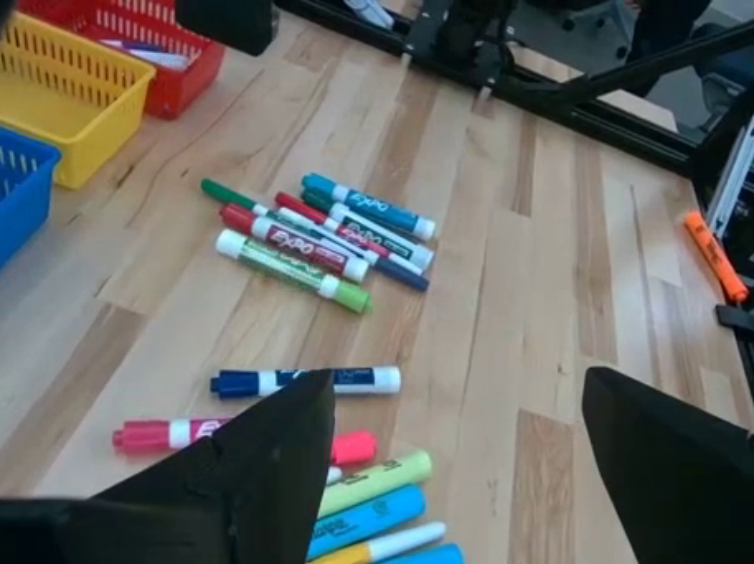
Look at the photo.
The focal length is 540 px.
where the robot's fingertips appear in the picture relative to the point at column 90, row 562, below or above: above
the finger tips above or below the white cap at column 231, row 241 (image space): below
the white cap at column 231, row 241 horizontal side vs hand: left
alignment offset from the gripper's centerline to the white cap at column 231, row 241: left by 144 mm, down by 35 mm
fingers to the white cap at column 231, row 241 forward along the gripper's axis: 282 mm
